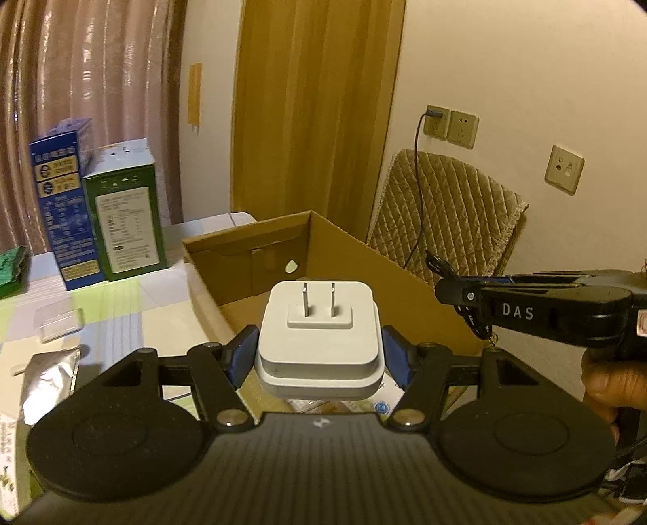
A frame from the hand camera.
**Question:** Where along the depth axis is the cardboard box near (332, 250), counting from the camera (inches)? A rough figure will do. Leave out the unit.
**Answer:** 18

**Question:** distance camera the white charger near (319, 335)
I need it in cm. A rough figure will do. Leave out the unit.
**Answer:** 13

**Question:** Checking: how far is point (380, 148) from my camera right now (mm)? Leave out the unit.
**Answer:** 916

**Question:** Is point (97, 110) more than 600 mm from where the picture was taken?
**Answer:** Yep.

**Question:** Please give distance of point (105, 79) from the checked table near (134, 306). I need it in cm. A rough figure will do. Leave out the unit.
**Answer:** 117

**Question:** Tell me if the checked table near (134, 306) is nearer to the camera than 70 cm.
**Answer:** Yep.

